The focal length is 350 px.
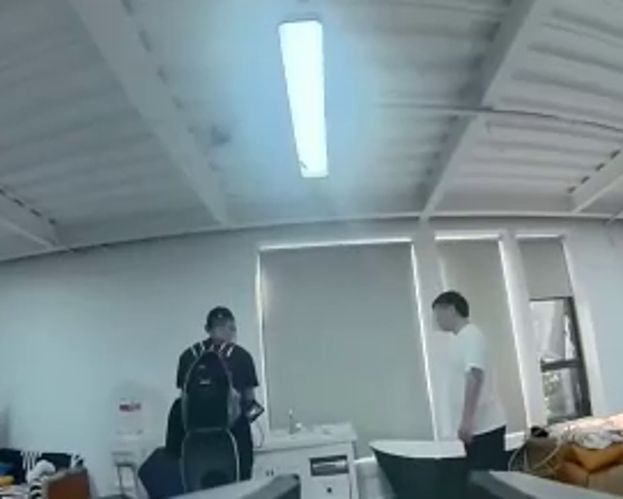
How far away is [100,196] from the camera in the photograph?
2934 millimetres

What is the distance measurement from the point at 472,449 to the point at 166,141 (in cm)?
259.3

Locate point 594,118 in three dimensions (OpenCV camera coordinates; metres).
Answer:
(1.999, -1.059, 1.999)

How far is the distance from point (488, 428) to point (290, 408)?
5.767ft

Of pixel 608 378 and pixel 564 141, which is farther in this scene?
pixel 608 378

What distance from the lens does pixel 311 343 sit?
3071 mm

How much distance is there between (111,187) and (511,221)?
12.462ft

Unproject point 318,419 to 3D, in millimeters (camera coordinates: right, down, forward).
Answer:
(22, 1488, 2833)

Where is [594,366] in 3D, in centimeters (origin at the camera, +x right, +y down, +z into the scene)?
(289.6, 115.2, 269.8)

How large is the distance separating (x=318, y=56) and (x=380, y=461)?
102.33 inches

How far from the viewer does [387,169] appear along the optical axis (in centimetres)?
280.0

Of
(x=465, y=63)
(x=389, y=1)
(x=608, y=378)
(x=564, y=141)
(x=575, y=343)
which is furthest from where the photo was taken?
(x=575, y=343)

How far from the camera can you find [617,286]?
295.5 cm

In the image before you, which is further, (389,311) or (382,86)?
(389,311)

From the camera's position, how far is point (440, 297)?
2.173 m

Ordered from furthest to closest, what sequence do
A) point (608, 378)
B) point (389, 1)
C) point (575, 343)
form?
point (575, 343), point (608, 378), point (389, 1)

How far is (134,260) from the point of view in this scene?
3.335m

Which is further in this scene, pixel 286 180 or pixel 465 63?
pixel 286 180

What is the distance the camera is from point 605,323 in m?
2.822

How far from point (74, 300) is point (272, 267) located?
6.585 ft

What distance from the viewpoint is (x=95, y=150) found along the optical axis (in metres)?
2.364

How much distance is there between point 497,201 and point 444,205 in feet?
1.888

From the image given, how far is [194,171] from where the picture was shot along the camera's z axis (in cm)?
247.2
